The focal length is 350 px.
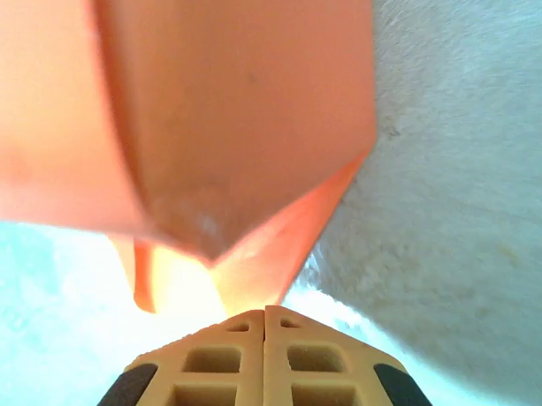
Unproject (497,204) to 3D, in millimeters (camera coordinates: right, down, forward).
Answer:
(48, 0, 75)

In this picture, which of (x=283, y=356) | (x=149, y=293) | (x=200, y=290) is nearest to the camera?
(x=283, y=356)

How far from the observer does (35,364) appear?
25.9 cm

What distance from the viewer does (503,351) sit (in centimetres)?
8.0

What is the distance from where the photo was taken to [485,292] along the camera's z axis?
0.079 meters

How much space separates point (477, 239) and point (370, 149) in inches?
1.24

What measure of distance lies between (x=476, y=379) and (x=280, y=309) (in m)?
0.050

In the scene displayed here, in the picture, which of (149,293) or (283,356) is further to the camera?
(149,293)

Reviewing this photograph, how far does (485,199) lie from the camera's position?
0.076 meters

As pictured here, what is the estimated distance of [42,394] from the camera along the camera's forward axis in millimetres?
263

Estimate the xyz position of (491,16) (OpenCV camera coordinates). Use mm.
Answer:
(44, -37, 69)

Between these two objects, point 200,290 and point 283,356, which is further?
point 200,290

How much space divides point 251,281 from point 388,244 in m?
0.047

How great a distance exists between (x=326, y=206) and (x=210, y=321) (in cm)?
6.9

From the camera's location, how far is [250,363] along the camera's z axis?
65 mm

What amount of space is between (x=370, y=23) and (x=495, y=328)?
7.6 cm

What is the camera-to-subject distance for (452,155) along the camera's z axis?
7.8 cm

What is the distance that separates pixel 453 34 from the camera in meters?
0.073

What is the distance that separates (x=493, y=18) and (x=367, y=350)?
0.070 m

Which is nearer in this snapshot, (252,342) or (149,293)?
(252,342)

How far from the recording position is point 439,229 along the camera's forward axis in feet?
0.269

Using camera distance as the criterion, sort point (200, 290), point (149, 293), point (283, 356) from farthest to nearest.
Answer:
point (149, 293) → point (200, 290) → point (283, 356)

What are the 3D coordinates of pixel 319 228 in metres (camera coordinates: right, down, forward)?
(0.014, 0.007, 0.099)
